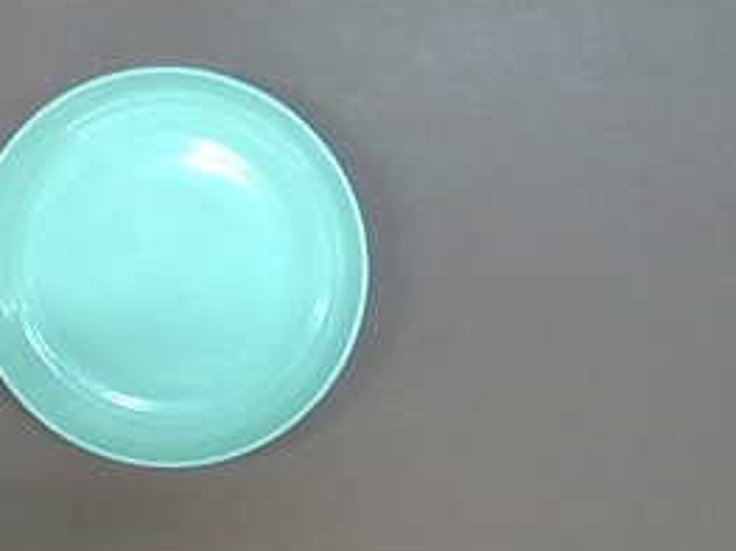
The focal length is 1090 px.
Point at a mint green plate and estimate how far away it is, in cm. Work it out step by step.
Location: (169, 261)
Opposite edges: (25, 125), (310, 410)
Size in the image = sqrt((310 - 25)^2 + (410 - 125)^2) = 403 px
Physical size: about 19.8 cm
Depth = focal length * physical size / size in the image = 1090 * 19.8 / 403 = 53.6 cm
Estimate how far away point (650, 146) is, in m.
0.543
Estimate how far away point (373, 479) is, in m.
0.575
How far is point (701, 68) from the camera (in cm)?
53.7
